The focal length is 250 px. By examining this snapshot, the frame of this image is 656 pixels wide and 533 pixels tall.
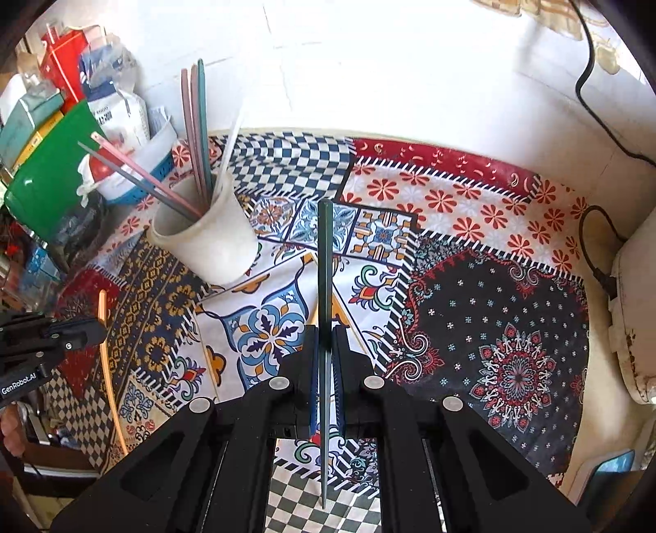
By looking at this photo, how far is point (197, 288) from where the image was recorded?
266 millimetres

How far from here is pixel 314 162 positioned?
0.335 m

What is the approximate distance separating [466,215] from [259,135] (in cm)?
30.1

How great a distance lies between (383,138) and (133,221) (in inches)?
15.61

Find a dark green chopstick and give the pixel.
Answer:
[324,267]

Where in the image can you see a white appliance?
[631,320]

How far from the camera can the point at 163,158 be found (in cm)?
33.0

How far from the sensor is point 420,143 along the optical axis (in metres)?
0.258

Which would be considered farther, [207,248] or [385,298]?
[385,298]

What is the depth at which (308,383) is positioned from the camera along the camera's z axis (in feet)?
0.263

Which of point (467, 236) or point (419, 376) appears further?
point (467, 236)

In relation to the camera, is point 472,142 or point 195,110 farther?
point 472,142

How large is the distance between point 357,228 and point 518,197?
229 millimetres

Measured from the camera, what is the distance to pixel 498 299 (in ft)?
0.678

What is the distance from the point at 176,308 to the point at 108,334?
0.468 feet

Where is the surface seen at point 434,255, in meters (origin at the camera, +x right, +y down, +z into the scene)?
(0.116, -0.016, 0.240)

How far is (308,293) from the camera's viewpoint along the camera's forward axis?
24.3cm

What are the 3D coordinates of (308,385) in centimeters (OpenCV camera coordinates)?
(-0.4, 3.9, 7.9)

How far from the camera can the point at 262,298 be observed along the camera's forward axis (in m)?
0.245
